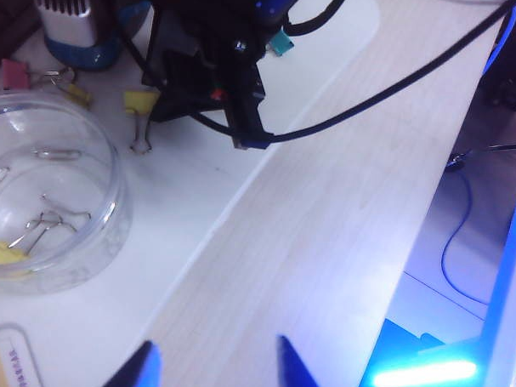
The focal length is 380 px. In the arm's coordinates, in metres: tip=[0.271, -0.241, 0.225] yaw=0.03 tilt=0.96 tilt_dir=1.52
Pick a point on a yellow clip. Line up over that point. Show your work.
Yellow clip: pixel (6, 256)
Where the gripper would land: (206, 370)
Error right in the picture ≈ -0.122 m
Error up in the picture ≈ 0.057 m
Picture right, in the arm's axes = (cos(yaw), sin(yaw)) = (cos(0.03), sin(0.03)) = (1.000, 0.030)
Picture up, in the arm's axes = (-sin(yaw), cos(yaw)) = (-0.030, 1.000)
Move = error right * picture right + error up * picture up = -0.122 * (1.000, 0.030) + 0.057 * (-0.030, 1.000) = (-0.124, 0.053) m
Goal = tip + move = (0.271, -0.241) + (-0.124, 0.053) = (0.147, -0.188) m
Length of the move = sqrt((-0.124)^2 + 0.053^2) = 0.135 m
Lined up before the move (within 0.02 m)? 0.135 >= 0.02, so no
